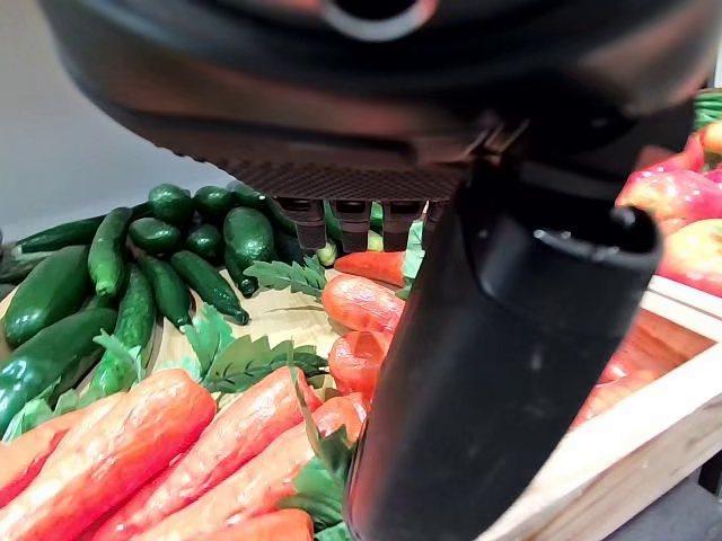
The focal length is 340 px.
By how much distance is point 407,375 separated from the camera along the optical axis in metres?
0.069

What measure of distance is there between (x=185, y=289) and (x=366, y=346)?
0.857 feet

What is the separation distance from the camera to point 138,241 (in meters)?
0.414

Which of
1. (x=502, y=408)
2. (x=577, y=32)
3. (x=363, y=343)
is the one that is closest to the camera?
(x=577, y=32)

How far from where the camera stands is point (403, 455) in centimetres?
7.3

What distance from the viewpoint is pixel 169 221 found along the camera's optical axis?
0.408 meters

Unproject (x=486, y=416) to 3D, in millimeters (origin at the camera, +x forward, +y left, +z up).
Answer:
(62, -19, -24)

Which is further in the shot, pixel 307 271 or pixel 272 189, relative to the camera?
pixel 307 271

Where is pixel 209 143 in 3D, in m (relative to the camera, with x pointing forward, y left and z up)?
(0.059, 0.030, 0.025)

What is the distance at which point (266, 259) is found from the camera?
0.358 m

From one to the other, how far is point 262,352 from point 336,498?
123 mm

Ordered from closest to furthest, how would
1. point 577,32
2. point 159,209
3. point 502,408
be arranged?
point 577,32 → point 502,408 → point 159,209

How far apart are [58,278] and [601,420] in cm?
45.5

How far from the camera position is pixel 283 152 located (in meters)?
0.061

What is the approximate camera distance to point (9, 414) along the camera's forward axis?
22.1 centimetres

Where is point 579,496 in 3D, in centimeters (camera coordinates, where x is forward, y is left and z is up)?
(12.1, -7.0, -7.4)

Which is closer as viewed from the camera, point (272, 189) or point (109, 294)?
point (272, 189)

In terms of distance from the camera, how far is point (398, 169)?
0.213 ft

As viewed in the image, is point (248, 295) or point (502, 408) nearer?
point (502, 408)

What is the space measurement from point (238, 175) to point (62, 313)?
361 millimetres

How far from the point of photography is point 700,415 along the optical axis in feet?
0.475

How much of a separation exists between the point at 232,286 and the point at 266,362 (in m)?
0.188
